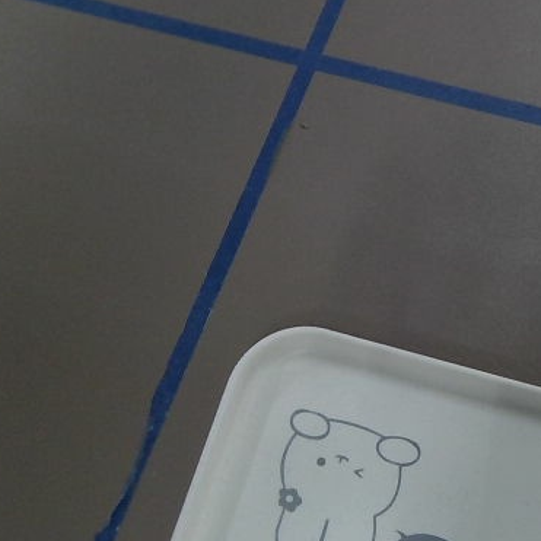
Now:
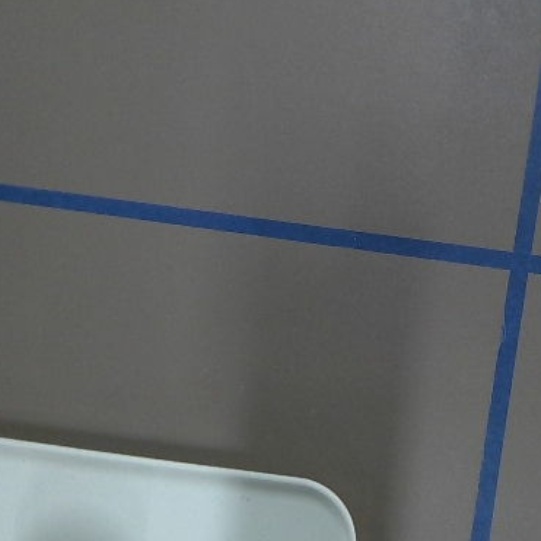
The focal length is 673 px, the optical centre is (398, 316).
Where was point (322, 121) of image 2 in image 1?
out of view
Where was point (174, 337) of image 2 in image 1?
out of view
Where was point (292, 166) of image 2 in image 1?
out of view
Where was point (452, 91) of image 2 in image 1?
out of view
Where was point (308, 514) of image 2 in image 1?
out of view
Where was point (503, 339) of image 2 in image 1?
out of view
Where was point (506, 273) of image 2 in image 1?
out of view
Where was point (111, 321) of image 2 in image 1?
out of view
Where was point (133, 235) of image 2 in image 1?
out of view
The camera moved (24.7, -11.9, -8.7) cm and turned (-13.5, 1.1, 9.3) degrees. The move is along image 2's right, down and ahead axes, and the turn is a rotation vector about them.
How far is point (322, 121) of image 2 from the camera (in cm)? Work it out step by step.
Match in image 1: out of view, so can't triangulate
Estimated depth ≈ 38.0 cm
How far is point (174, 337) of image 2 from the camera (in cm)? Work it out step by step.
Match in image 1: out of view, so can't triangulate
Estimated depth ≈ 38.3 cm
